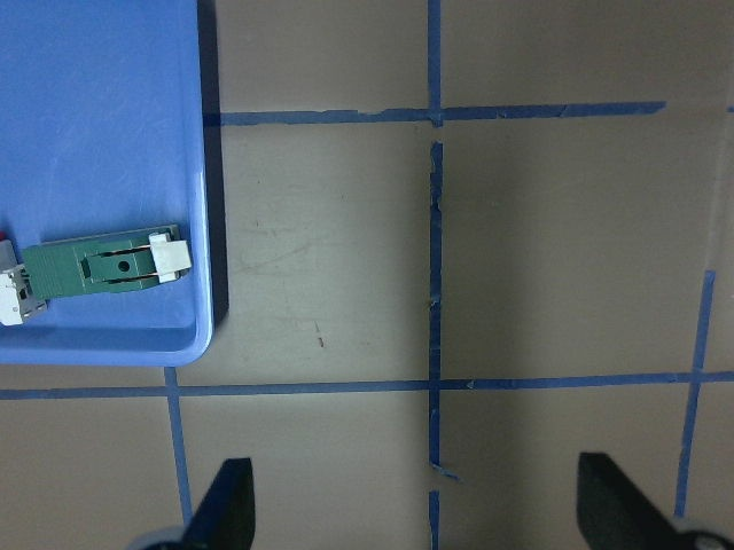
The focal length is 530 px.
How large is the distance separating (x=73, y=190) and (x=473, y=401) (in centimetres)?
38.8

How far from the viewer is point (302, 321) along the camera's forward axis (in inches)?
18.33

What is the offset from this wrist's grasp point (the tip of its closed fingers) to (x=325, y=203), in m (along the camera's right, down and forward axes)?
(-0.051, -0.117, 0.280)

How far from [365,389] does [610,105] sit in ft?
1.034

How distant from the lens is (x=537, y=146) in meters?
0.430

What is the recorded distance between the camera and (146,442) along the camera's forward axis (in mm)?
494

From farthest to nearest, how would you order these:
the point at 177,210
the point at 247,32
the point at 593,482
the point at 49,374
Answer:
the point at 49,374 > the point at 177,210 > the point at 247,32 > the point at 593,482

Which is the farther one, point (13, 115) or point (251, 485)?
point (13, 115)

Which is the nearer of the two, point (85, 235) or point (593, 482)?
point (593, 482)

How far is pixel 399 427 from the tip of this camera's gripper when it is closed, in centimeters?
34.3

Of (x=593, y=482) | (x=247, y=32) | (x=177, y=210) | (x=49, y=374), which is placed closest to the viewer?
(x=593, y=482)

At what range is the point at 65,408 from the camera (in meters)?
0.484

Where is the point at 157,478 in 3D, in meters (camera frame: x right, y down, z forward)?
(-0.203, 0.194, 0.503)

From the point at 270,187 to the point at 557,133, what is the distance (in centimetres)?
23.8

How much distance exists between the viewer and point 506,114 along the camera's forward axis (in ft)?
1.391

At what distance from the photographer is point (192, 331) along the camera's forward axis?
0.455 metres

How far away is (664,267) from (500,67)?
0.730 feet

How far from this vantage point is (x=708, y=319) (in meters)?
0.470

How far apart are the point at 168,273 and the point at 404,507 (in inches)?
12.29

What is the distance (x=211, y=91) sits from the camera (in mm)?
418

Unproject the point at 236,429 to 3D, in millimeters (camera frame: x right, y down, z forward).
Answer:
(-125, 144, 491)

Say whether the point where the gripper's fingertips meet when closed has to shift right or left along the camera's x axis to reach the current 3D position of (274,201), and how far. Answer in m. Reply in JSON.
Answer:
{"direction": "left", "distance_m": 0.092}

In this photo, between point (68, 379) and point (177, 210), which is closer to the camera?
point (177, 210)

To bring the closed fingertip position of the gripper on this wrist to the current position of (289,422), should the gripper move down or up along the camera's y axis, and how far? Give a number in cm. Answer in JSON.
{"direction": "down", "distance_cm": 7.8}

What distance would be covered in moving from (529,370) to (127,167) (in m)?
0.385

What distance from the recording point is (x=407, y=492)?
509 millimetres

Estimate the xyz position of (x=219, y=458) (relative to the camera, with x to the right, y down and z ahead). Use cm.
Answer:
(-14.3, 17.4, 49.8)
